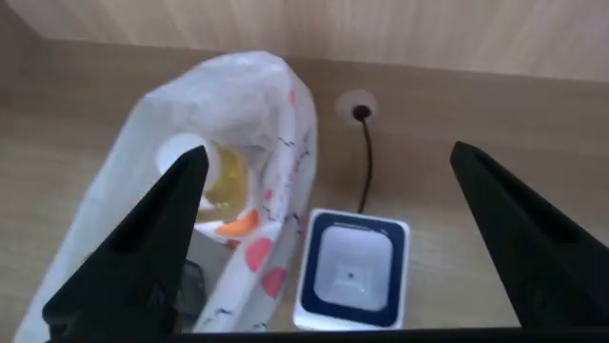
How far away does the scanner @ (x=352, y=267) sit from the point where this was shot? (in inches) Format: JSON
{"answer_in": 11.2}
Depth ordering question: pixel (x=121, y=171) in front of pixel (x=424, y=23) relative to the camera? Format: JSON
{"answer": true}
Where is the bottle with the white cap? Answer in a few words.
Inside the open bag
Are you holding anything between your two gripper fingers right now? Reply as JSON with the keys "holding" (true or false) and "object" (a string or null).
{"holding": false, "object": null}
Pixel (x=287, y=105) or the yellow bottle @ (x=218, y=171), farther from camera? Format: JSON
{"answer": "pixel (x=287, y=105)"}
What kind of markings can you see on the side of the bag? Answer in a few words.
Pink or red spots
